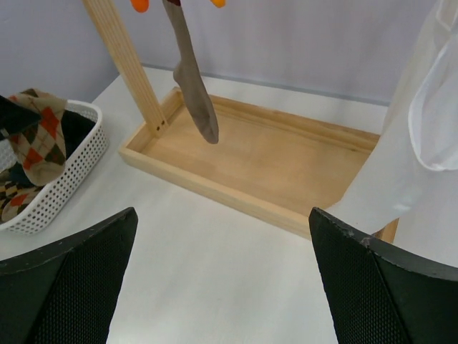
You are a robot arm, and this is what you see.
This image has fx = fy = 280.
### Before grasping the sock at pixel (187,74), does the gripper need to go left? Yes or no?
Yes

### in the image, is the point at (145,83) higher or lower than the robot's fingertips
Higher

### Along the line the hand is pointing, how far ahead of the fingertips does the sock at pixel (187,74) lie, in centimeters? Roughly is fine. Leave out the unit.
28

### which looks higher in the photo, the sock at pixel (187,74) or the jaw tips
The sock at pixel (187,74)

